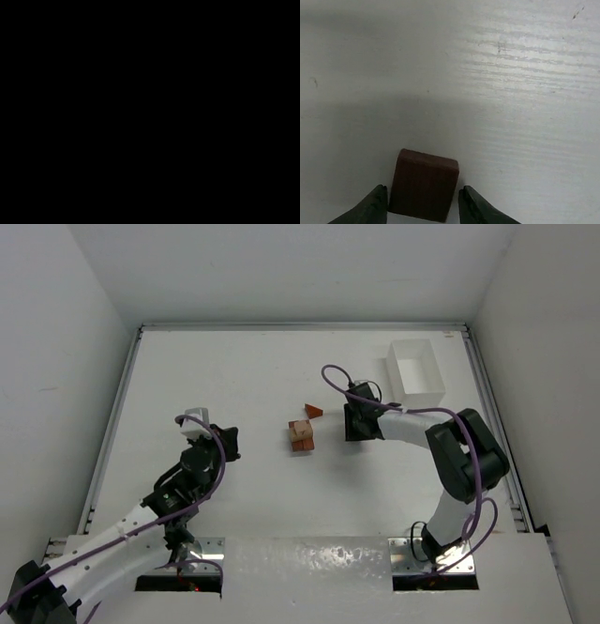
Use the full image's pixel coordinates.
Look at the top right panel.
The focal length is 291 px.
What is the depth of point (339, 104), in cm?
14.0
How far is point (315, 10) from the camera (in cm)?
12.8
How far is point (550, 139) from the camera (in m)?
0.142
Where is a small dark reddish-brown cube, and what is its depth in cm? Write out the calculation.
Location: (424, 184)
Edges: (416, 217), (430, 155)
Span in the image = sqrt((430 - 416)**2 + (217 - 155)**2) = 64 px
Actual span ~ 3.2 cm
Depth = focal length * actual span / span in the image = 291 * 3.2 / 64 = 14.6 cm
